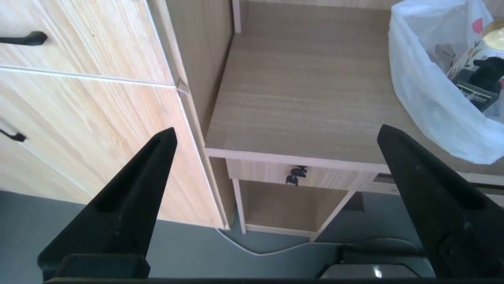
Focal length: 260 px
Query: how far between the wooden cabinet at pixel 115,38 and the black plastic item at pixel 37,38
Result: About 101 millimetres
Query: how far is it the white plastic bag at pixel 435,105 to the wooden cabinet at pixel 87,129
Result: About 622 millimetres
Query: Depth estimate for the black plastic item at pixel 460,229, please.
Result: About 79 millimetres
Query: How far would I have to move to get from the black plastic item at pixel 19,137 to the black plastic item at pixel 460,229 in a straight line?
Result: About 756 millimetres
